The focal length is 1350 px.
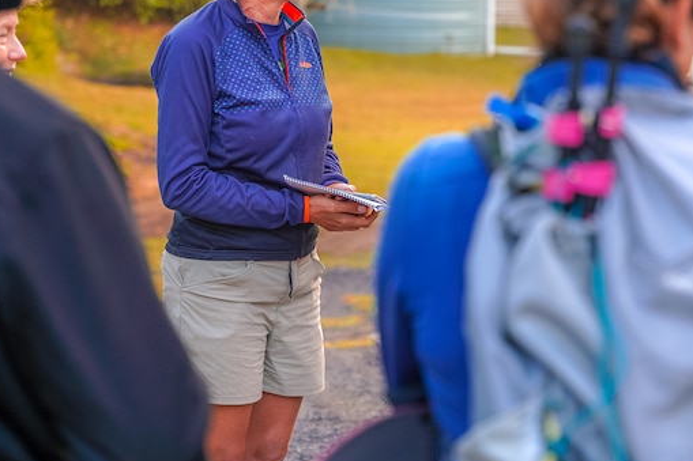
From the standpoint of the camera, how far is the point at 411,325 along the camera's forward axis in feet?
6.76

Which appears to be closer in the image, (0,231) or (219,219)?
(0,231)

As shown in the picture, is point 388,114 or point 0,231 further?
point 388,114

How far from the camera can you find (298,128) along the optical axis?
3959 millimetres

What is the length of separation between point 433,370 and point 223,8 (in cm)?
220

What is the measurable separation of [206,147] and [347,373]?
125 inches

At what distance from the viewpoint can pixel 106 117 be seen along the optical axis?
44.8 ft

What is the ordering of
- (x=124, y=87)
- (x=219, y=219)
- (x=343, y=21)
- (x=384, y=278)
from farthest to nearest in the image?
(x=343, y=21) > (x=124, y=87) > (x=219, y=219) > (x=384, y=278)

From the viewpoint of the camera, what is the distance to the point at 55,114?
1.88 metres

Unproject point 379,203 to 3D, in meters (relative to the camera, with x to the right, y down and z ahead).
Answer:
(0.10, -0.08, 3.95)

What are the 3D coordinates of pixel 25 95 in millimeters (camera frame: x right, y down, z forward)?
(-445, -187, 1890)

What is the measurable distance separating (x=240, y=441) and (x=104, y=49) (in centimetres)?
1363

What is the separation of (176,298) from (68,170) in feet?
7.12

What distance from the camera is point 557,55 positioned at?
6.55 ft

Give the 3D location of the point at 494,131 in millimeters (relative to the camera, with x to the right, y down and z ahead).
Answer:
(218, -146, 1981)

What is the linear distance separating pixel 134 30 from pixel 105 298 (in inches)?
625

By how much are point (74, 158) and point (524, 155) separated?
62 cm

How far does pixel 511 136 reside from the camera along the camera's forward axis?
191 cm

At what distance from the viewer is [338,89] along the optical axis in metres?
19.2

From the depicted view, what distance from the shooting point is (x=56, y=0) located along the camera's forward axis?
1082 centimetres

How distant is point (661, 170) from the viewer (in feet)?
5.78

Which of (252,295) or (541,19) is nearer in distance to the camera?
(541,19)

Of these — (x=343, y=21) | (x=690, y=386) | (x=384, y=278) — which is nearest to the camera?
(x=690, y=386)
